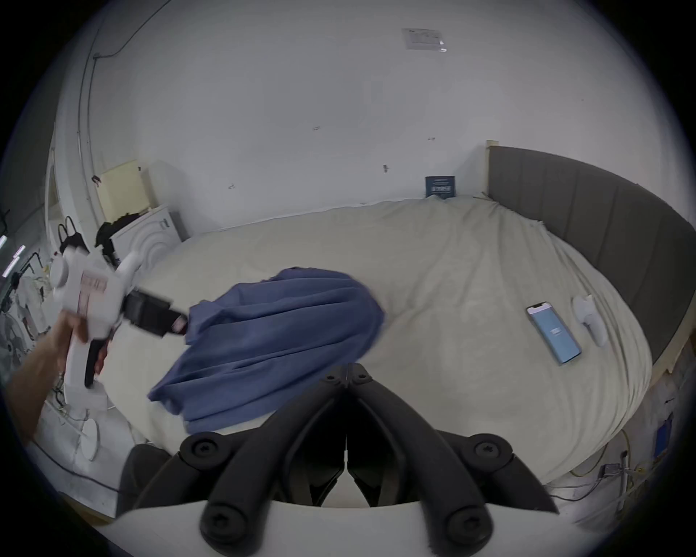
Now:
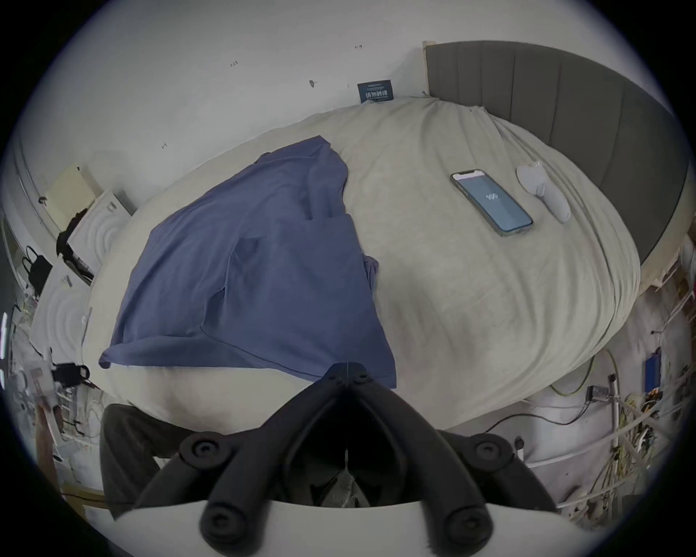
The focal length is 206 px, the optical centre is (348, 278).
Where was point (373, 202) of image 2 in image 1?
[471, 333]
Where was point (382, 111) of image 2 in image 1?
[454, 216]
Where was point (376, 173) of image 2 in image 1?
[470, 299]
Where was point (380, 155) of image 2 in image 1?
[469, 278]
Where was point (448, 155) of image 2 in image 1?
[522, 284]
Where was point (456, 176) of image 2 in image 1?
[530, 310]
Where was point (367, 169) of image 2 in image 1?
[461, 293]
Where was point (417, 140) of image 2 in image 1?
[496, 264]
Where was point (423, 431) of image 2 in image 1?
on the gripper
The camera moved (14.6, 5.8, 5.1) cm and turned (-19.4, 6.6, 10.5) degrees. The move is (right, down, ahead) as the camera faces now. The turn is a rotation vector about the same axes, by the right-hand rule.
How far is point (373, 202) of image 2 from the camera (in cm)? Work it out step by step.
In image 1: (471, 333)
Lens distortion: too large to triangulate
Estimated depth ≈ 29.1 cm
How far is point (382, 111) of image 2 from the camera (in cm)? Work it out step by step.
In image 1: (454, 216)
Lens distortion: too large to triangulate
Estimated depth ≈ 57.2 cm
